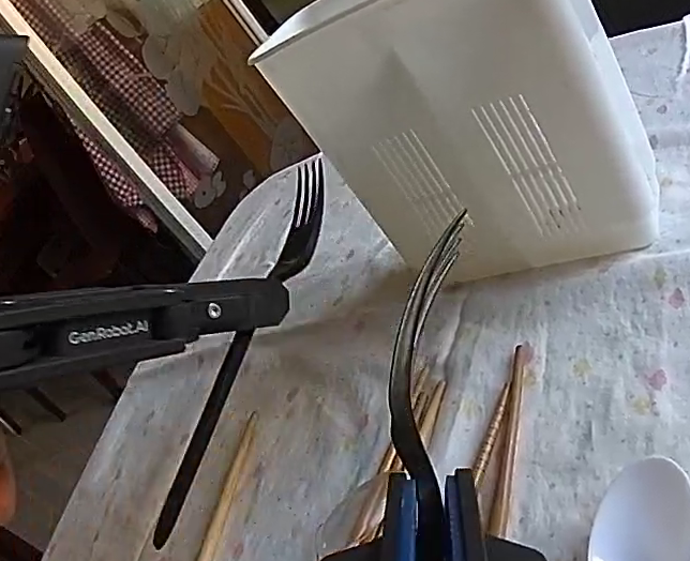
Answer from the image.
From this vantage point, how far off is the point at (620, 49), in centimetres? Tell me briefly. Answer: The camera sees the point at (620, 49) at a depth of 44.0 centimetres.
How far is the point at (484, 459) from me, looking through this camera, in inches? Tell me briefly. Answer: The point at (484, 459) lies at roughly 10.0 inches from the camera.
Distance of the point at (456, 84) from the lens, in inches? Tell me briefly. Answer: The camera is separated from the point at (456, 84) by 10.2 inches.
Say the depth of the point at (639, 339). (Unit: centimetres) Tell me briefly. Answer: Measured from the camera, the point at (639, 339) is 25.2 centimetres away.
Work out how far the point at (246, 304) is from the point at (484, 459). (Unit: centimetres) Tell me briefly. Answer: Between the point at (246, 304) and the point at (484, 459), the distance is 11.2 centimetres.
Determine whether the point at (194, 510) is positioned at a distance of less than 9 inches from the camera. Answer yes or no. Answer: no
